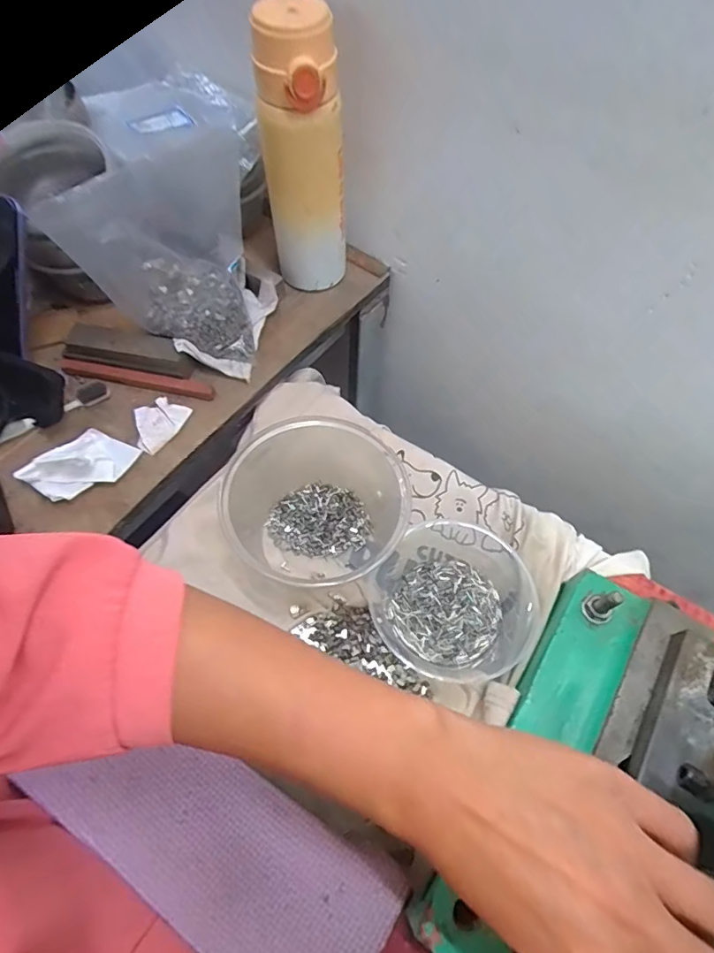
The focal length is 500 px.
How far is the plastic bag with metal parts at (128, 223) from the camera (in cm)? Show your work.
Edge pixels: (156, 81), (156, 336)
Real size ≈ 22.1 cm
Apparent size = 336 - 81 = 255 px
Distance = focal length · real size / apparent size = 500 · 22.1 / 255 = 43.3 cm
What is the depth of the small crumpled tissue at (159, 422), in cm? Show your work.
Edge pixels: (143, 451), (188, 407)
Real size ≈ 5.6 cm
Apparent size = √((188 - 143)² + (451 - 407)²) = 63 px
Distance = focal length · real size / apparent size = 500 · 5.6 / 63 = 44.4 cm
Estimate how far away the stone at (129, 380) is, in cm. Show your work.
Edge pixels: (61, 365), (214, 392)
Real size ≈ 14.3 cm
Apparent size = √((214 - 61)² + (392 - 365)²) = 155 px
Distance = focal length · real size / apparent size = 500 · 14.3 / 155 = 46.1 cm
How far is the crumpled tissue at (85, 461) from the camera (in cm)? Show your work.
Edge pixels: (13, 474), (141, 451)
Real size ≈ 10.7 cm
Apparent size = √((141 - 13)² + (474 - 451)²) = 130 px
Distance = focal length · real size / apparent size = 500 · 10.7 / 130 = 41.2 cm
